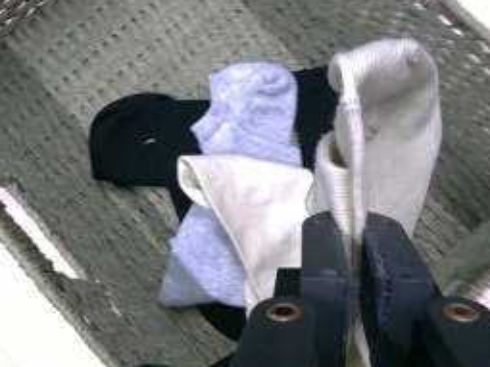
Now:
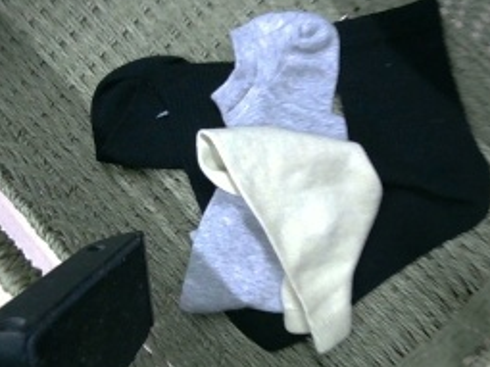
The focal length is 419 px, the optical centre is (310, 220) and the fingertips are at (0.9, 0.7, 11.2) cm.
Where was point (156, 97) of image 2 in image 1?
[145, 127]
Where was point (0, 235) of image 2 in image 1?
[22, 233]
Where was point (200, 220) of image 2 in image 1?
[178, 229]
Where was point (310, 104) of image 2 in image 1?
[272, 137]
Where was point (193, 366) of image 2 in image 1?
[168, 347]
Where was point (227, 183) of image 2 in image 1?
[202, 199]
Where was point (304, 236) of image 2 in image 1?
[263, 243]
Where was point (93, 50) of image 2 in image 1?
[92, 86]
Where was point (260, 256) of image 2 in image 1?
[227, 259]
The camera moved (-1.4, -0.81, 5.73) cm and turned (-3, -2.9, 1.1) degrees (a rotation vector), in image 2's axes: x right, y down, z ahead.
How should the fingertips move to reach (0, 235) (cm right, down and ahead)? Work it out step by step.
Match in image 1: (22, 233)
Lens distortion: small
Without the rotation = (22, 233) rotated by (3, 2.9, -1.1) degrees = (52, 216)
Parallax in x = 52 - 0 = 52 px
Pixels from centre = 52 - 310 = -258 px
Depth = (focal length × move right - pixels from centre × move ahead) / parallax = (419 × (-1.4) - (-258) × 5.73) / 52 = (-586.6 - (-1478.34)) / 52 = 891.74 / 52 = 17.1 cm
Right of the camera = (x - centre x) × depth / focal length = (0 - 310) × 17.1 / 419 = -12.7 cm
Down from the camera = (y - centre y) × depth / focal length = (235 - 220) × 17.1 / 419 = 0.6 cm
Offset = (right, down, depth) - fingertips = (-12.7, 0.6, 17.1) - (0.9, 0.7, 11.2) = (-13.6, -0.1, 5.9) cm
Between the fingers? no
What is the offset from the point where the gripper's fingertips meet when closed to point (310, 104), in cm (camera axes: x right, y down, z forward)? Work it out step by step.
Match in image 1: (272, 137)
Lens distortion: small
Without the rotation = (272, 137) rotated by (3, 2.9, -1.1) degrees = (291, 115)
Parallax in x = 291 - 310 = -19 px
Pixels from centre = 291 - 310 = -19 px
Depth = (focal length × move right - pixels from centre × move ahead) / parallax = (419 × (-1.4) - (-19) × 5.73) / (-19) = (-586.6 - (-108.87)) / (-19) = -477.73 / (-19) = 25.1 cm
Right of the camera = (x - centre x) × depth / focal length = (310 - 310) × 25.1 / 419 = 0.0 cm
Down from the camera = (y - centre y) × depth / focal length = (104 - 220) × 25.1 / 419 = -6.9 cm
Offset = (right, down, depth) - fingertips = (0.0, -6.9, 25.1) - (0.9, 0.7, 11.2) = (-0.9, -7.6, 13.9) cm
Between the fingers? no
